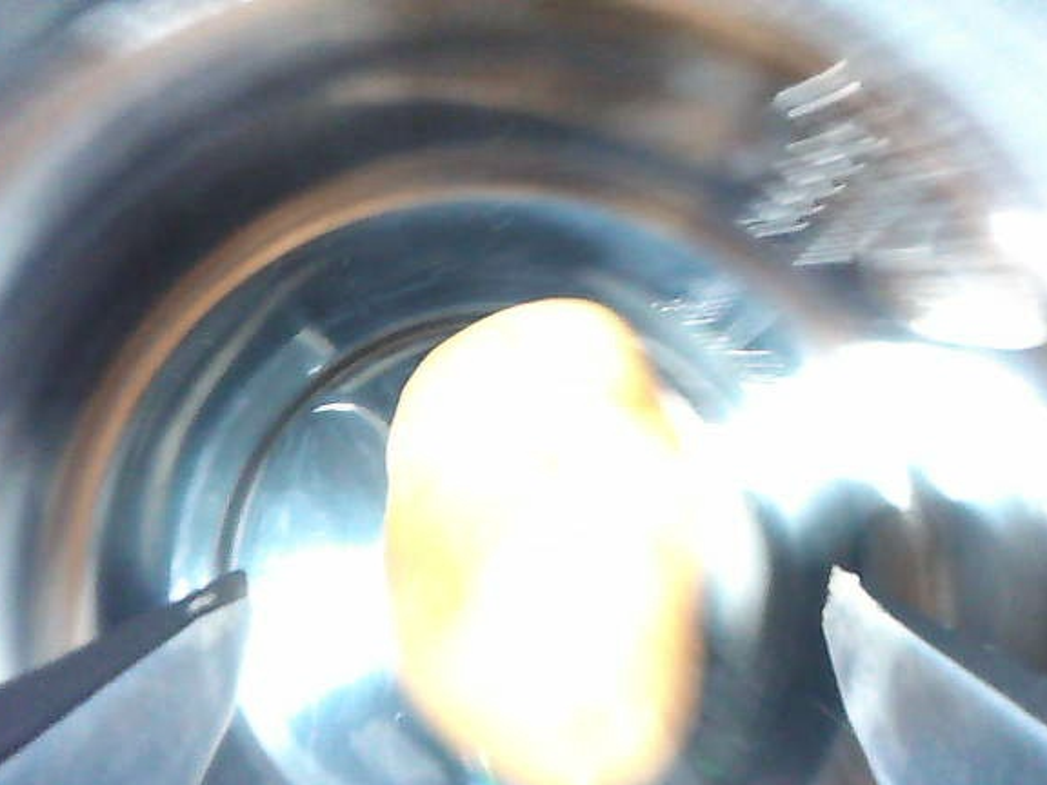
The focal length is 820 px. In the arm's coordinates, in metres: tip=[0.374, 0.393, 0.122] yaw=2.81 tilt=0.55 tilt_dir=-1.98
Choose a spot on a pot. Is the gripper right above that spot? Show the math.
Pot: at (148, 364)
Where the gripper would land: (542, 591)
Gap right in the image: about -0.084 m
Gap up in the image: about 0.046 m
Image right, in the arm's axes = (cos(yaw), sin(yaw)) = (cos(2.81), sin(2.81)) = (-0.946, 0.326)
Image up, in the arm's axes = (-sin(yaw), cos(yaw)) = (-0.326, -0.946)
Move = gap right * image right + gap up * image up = -0.084 * (-0.946, 0.326) + 0.046 * (-0.326, -0.946) = (0.064, -0.071) m
Goal = tip + move = (0.374, 0.393) + (0.064, -0.071) = (0.438, 0.322) m
Length of the move = sqrt(0.064^2 + (-0.071)^2) = 0.096 m
Lined up (within 0.02 m)? 0.096 >= 0.02, so no
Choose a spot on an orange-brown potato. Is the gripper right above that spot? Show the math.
Orange-brown potato: at (540, 546)
Where the gripper would land: (542, 591)
Gap right in the image: about 0.000 m
Gap up in the image: about 0.007 m
Image right, in the arm's axes = (cos(yaw), sin(yaw)) = (cos(2.81), sin(2.81)) = (-0.946, 0.326)
Image up, in the arm's axes = (-sin(yaw), cos(yaw)) = (-0.326, -0.946)
Move = gap right * image right + gap up * image up = 0.000 * (-0.946, 0.326) + 0.007 * (-0.326, -0.946) = (-0.002, -0.007) m
Goal = tip + move = (0.374, 0.393) + (-0.002, -0.007) = (0.372, 0.386) m
Length of the move = sqrt((-0.002)^2 + (-0.007)^2) = 0.007 m
Lined up (within 0.02 m)? 0.007 < 0.02, so yes
